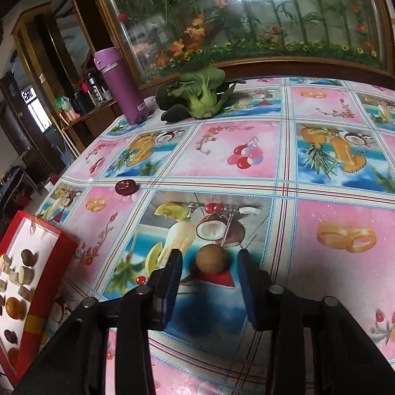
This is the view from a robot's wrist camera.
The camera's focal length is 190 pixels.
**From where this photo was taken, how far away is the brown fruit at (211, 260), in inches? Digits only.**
4.5

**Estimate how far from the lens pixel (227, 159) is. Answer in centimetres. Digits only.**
20.5

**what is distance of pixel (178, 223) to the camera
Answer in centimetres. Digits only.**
16.5

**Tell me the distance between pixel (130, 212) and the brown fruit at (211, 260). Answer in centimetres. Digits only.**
12.0

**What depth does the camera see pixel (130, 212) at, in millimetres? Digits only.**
197

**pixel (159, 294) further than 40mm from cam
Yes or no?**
Yes.

